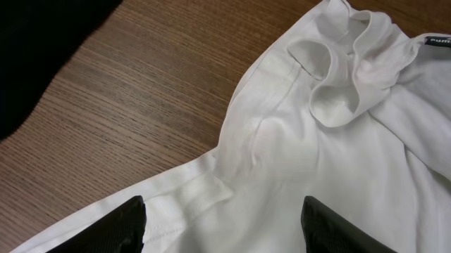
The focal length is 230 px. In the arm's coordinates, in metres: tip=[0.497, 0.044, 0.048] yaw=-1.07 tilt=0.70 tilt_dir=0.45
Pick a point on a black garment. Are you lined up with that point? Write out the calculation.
Black garment: at (46, 25)
Going straight down, the gripper lands at: (220, 198)
Offset right in the image ≈ -0.128 m
Offset up in the image ≈ 0.118 m
Image right, in the arm's axes = (cos(yaw), sin(yaw)) = (cos(-1.07), sin(-1.07)) = (0.480, -0.877)
Image up, in the arm's axes = (-sin(yaw), cos(yaw)) = (0.877, 0.480)
Move = offset right × image right + offset up × image up = -0.128 × (0.480, -0.877) + 0.118 × (0.877, 0.480) = (0.042, 0.169) m
Goal = tip + move = (0.497, 0.044) + (0.042, 0.169) = (0.539, 0.213) m
Distance to move = √(0.042² + 0.169²) = 0.174 m
Lined up (within 0.02 m)? 0.174 ≥ 0.02, so no
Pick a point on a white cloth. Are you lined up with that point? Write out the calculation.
White cloth: at (335, 131)
Going straight down, the gripper lands at: (220, 198)
Offset right in the image ≈ 0.077 m
Offset up in the image ≈ 0.045 m
Image right, in the arm's axes = (cos(yaw), sin(yaw)) = (cos(-1.07), sin(-1.07)) = (0.480, -0.877)
Image up, in the arm's axes = (-sin(yaw), cos(yaw)) = (0.877, 0.480)
Move = offset right × image right + offset up × image up = 0.077 × (0.480, -0.877) + 0.045 × (0.877, 0.480) = (0.076, -0.046) m
Goal = tip + move = (0.497, 0.044) + (0.076, -0.046) = (0.573, -0.002) m
Distance to move = √(0.076² + (-0.046)²) = 0.089 m
Lined up (within 0.02 m)? 0.089 ≥ 0.02, so no
